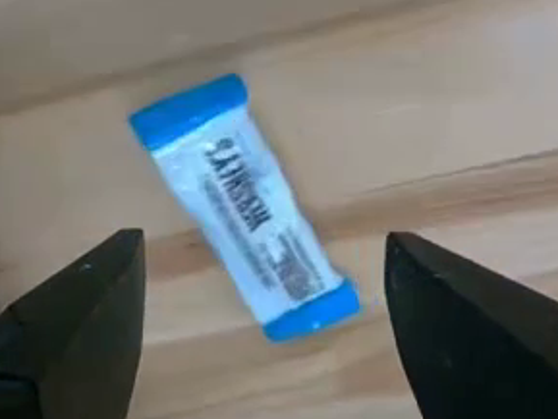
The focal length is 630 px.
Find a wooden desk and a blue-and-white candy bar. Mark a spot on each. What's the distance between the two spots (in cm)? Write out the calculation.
Wooden desk: at (514, 27), depth ≈ 17.7 cm
Blue-and-white candy bar: at (244, 205), depth ≈ 19.5 cm
Offset across the image ≈ 9.2 cm
Depth offset = 19.5 - 17.7 = 1.8 cm
Total distance = √(offset across the image² + depth offset²) = √(9.2² + 1.8²) = 9.4 cm
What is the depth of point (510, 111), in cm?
18.7
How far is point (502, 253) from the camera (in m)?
0.209
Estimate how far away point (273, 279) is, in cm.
20.6
